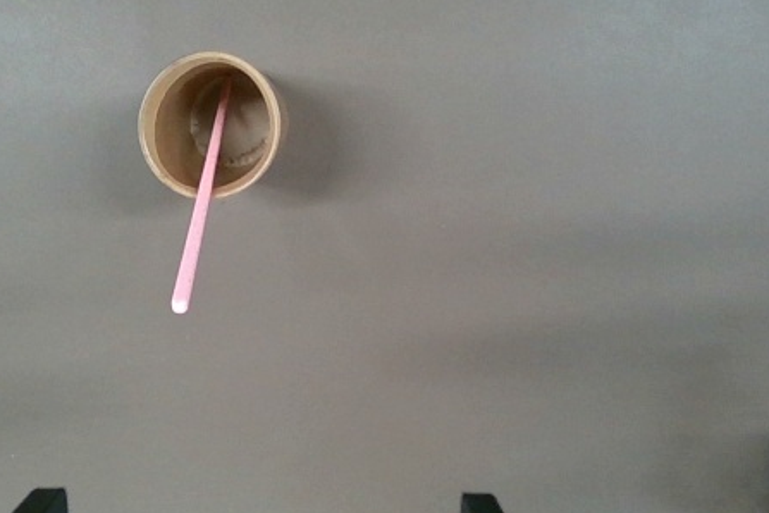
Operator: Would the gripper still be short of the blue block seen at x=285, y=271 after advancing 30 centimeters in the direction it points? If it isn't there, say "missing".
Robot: missing
